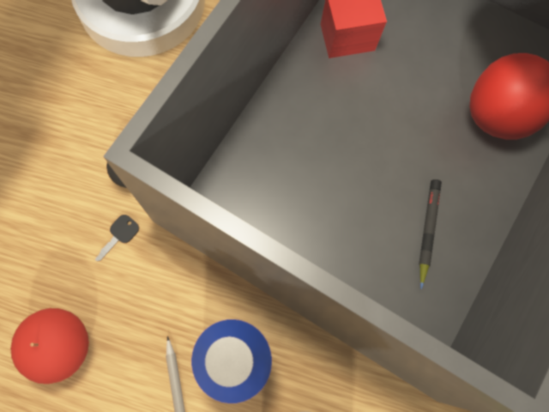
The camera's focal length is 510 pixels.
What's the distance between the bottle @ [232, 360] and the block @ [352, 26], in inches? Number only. 13
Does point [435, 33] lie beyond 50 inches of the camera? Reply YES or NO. NO
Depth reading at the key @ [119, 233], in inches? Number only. 19
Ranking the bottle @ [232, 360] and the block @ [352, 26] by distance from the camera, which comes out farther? block
